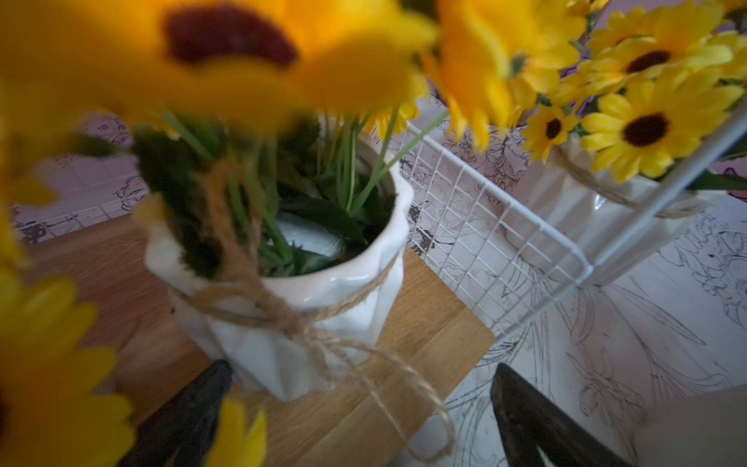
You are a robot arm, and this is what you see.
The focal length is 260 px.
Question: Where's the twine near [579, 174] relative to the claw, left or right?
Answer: Right, as far as I can tell.

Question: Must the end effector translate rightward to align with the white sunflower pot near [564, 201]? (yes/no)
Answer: yes

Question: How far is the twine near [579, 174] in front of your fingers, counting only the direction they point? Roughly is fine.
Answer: 4 inches more.

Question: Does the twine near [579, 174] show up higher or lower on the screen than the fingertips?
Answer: In the image, the twine near [579, 174] appears higher than the fingertips.

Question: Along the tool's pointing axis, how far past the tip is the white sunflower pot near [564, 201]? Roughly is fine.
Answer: 4 inches ahead.

